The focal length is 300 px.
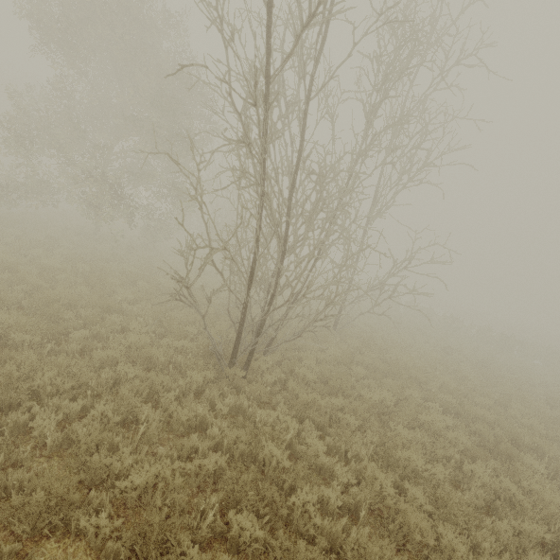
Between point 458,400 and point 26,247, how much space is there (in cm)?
1725

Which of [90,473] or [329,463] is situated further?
[329,463]

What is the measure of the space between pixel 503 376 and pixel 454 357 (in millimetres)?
2259

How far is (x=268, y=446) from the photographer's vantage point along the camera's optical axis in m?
5.18

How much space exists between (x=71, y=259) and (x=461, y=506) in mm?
13978

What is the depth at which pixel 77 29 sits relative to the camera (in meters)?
13.9

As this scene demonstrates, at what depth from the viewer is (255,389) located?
6.85m

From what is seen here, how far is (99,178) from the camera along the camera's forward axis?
14.7 meters

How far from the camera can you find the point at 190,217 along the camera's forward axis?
31030 mm

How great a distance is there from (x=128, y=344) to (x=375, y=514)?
19.8 feet

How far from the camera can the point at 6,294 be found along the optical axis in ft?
23.6

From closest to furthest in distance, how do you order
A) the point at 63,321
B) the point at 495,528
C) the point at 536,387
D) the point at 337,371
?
the point at 495,528 < the point at 63,321 < the point at 337,371 < the point at 536,387

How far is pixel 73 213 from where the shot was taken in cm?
2397

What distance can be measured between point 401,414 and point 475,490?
2.17 metres

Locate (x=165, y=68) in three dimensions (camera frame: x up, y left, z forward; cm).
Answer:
(1121, 611, 1604)

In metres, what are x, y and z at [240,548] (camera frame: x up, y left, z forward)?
(-3.29, 0.48, 3.67)

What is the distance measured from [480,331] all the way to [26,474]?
29.4m

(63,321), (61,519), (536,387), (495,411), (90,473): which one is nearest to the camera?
(61,519)

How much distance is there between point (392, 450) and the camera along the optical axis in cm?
613

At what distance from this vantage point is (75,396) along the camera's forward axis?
208 inches

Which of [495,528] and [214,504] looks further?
[495,528]

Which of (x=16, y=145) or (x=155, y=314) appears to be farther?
(x=16, y=145)
